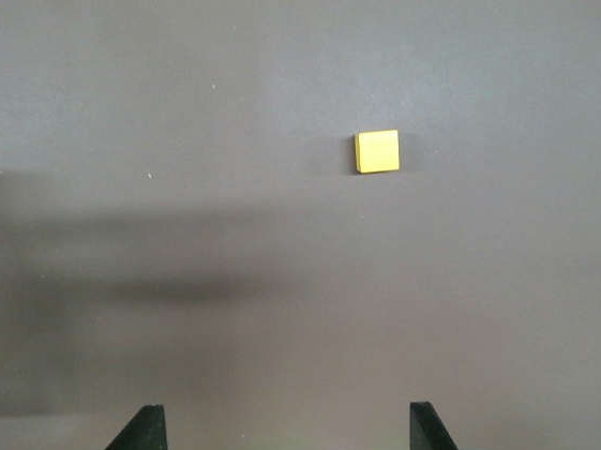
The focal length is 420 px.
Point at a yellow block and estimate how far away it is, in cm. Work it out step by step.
Location: (375, 147)
Opposite edges: (356, 153), (398, 149)
Span in pixels = √((398 − 356)² + (153 − 149)²) = 42 px
Actual span ≈ 5.2 cm
Depth = focal length × actual span / span in pixels = 420 × 5.2 / 42 = 52.0 cm
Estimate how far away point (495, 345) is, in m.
0.649
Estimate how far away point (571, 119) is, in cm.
56.2
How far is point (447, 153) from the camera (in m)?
0.574
